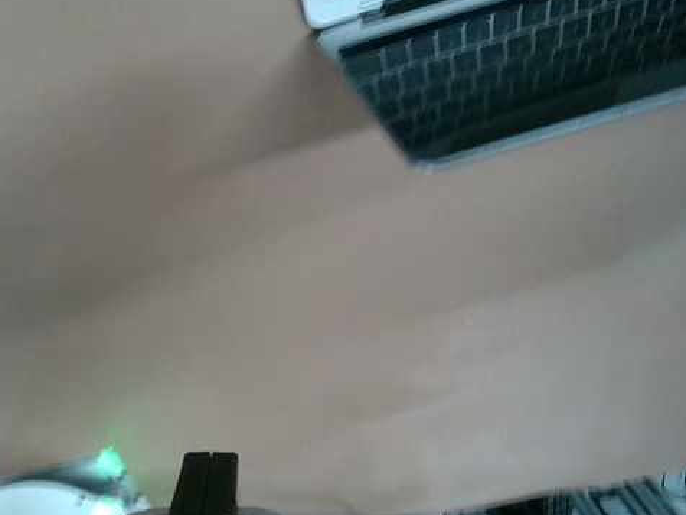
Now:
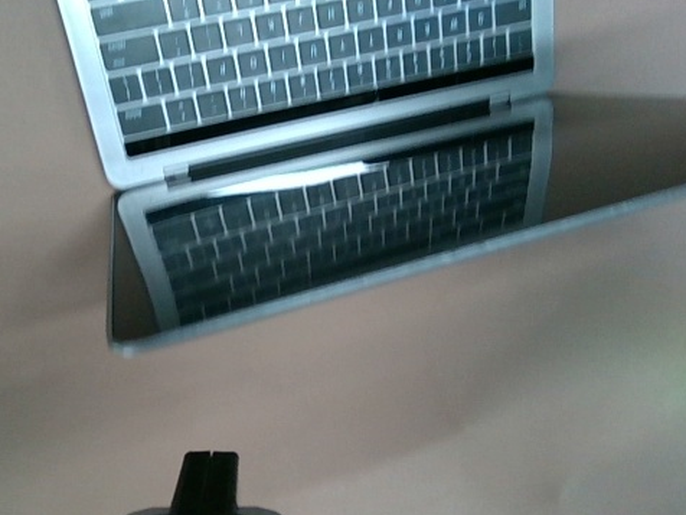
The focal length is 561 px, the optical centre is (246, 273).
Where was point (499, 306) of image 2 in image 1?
[680, 136]
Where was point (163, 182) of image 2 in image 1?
[358, 19]
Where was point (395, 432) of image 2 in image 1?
[552, 260]
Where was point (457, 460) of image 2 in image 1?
[609, 289]
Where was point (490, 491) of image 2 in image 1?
[638, 319]
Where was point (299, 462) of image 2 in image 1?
[458, 286]
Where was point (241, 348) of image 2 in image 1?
[416, 180]
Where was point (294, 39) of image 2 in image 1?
out of view
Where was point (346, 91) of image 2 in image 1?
out of view
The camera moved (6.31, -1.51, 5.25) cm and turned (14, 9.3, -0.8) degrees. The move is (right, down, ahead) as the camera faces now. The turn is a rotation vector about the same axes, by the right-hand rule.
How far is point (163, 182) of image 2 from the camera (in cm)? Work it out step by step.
In image 1: (358, 19)
Lens distortion: small
Corrected for the turn = (358, 19) rotated by (-14, -9.3, 0.8) degrees = (263, 174)
Disparity in x = 263 - 163 = 100 px
Pixels from centre = 263 - 246 = 17 px
Depth = (focal length * move right - pixels from centre * move ahead) / disparity = (561 * 6.31 - 17 * 5.25) / 100 = (3539.91 - 89.25) / 100 = 3450.66 / 100 = 34.5 cm
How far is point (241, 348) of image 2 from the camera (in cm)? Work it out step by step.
In image 1: (416, 180)
Lens distortion: small
Corrected for the turn = (416, 180) rotated by (-14, -9.3, 0.8) degrees = (319, 321)
Disparity in x = 319 - 241 = 78 px
Pixels from centre = 319 - 246 = 73 px
Depth = (focal length * move right - pixels from centre * move ahead) / disparity = (561 * 6.31 - 73 * 5.25) / 78 = (3539.91 - 383.25) / 78 = 3156.66 / 78 = 40.5 cm
